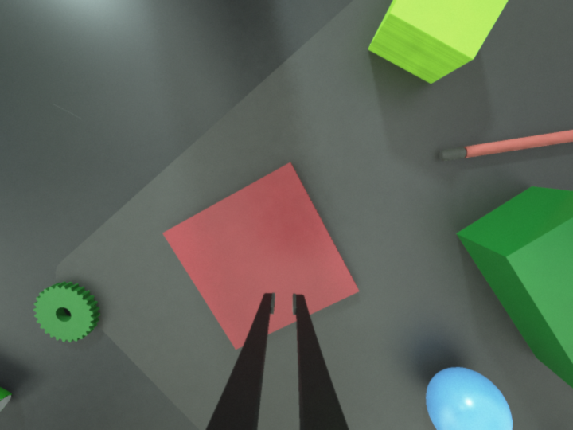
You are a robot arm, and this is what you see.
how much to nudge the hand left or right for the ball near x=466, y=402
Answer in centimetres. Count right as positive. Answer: 11.2
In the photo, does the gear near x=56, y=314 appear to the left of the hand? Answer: yes
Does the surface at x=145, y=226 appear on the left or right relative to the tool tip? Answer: left
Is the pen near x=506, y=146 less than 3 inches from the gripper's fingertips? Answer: no
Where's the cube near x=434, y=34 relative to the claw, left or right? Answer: right
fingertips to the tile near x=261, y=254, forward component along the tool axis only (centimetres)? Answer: 4.4
